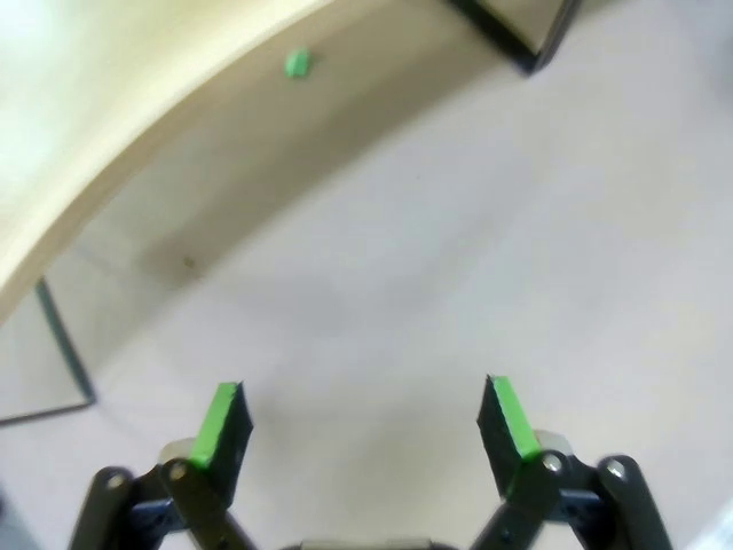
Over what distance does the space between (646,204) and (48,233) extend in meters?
0.344

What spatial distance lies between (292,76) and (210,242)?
132 mm

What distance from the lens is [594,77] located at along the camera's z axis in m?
0.254

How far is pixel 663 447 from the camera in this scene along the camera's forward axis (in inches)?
9.31

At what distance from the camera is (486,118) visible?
25.6cm

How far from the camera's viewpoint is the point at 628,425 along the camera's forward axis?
0.787 feet

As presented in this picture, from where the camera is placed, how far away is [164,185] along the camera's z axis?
265mm

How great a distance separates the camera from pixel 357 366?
0.825 ft

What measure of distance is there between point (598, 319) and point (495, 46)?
208 millimetres

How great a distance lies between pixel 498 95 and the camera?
257mm

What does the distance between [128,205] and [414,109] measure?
218 millimetres

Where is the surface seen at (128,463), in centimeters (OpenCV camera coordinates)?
(-18.4, 12.6, 25.3)

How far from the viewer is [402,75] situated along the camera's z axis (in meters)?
0.261

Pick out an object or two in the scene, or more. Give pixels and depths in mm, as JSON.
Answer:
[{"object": "green scrap", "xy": [298, 64], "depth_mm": 265}]

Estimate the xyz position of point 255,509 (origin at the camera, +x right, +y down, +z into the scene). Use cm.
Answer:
(-8.1, 14.7, 24.9)
